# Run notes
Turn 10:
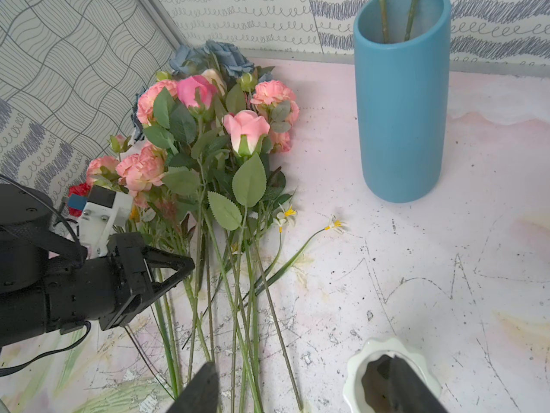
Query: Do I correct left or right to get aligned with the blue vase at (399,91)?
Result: right
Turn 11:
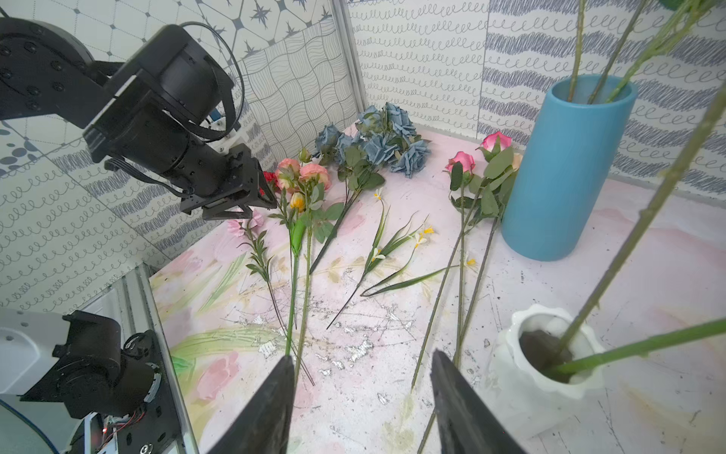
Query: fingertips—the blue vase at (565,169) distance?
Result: 30.4 centimetres
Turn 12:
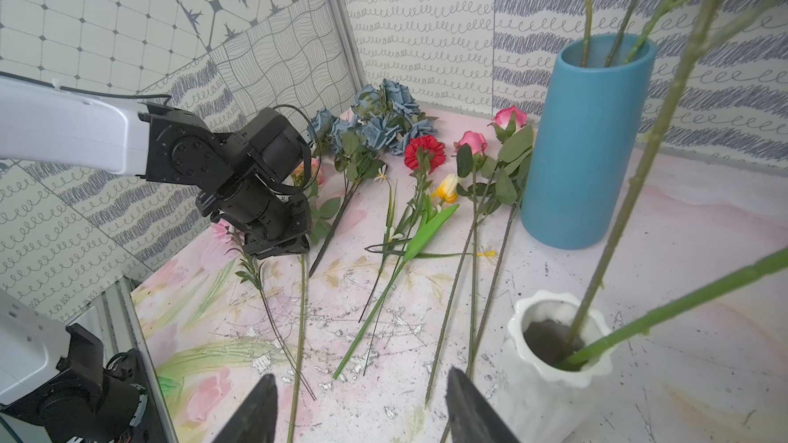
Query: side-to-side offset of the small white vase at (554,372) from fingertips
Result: right by 10.2 centimetres
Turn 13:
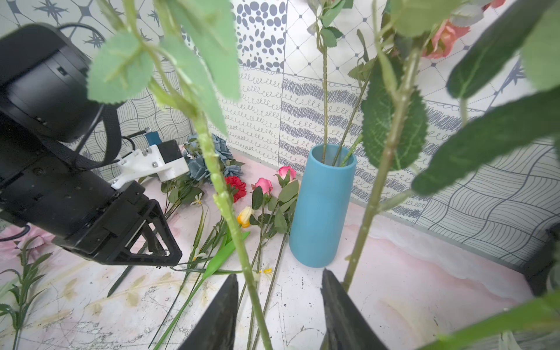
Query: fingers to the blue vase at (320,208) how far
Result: 21.7 centimetres
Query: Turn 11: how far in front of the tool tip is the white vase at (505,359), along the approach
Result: 5.4 centimetres
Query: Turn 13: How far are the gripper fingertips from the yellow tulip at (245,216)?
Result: 34.1 centimetres
